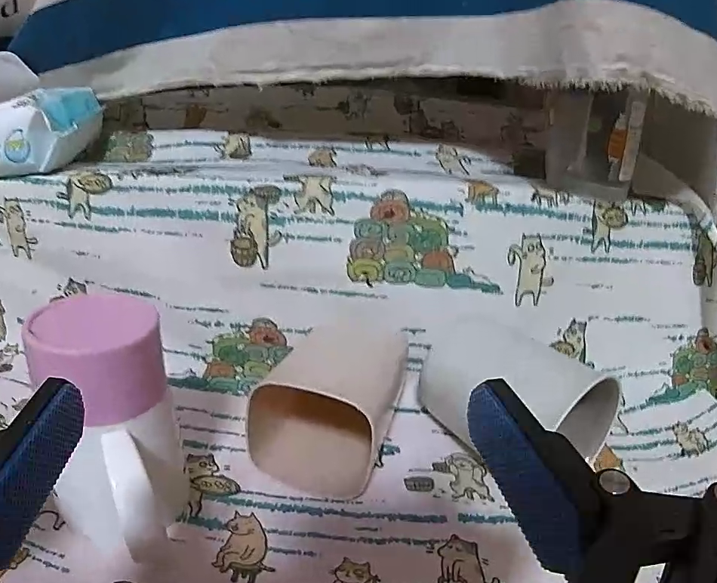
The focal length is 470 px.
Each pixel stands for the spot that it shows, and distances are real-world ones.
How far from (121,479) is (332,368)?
120mm

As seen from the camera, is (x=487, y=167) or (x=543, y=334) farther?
(x=487, y=167)

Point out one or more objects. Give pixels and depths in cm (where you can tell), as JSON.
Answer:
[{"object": "white cup", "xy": [518, 391]}, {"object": "beige square cup", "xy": [326, 421], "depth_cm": 28.5}]

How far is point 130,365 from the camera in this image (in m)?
0.166

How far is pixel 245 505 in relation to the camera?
0.726 feet

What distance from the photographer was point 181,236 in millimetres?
300

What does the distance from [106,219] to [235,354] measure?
13.6 centimetres

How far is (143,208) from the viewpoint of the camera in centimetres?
29.3

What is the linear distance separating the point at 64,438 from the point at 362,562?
159 mm

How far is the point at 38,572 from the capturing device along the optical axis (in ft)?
0.481

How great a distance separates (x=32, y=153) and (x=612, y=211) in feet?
1.458

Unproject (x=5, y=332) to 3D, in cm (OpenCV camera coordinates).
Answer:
(-30.3, 4.4, 31.9)

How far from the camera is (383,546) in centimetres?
20.5

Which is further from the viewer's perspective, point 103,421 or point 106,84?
point 106,84

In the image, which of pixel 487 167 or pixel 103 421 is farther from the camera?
pixel 487 167

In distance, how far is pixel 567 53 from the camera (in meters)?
0.239

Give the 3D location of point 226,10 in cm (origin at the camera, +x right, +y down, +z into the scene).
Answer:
(-9.5, -21.4, 29.7)

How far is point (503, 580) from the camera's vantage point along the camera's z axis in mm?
186
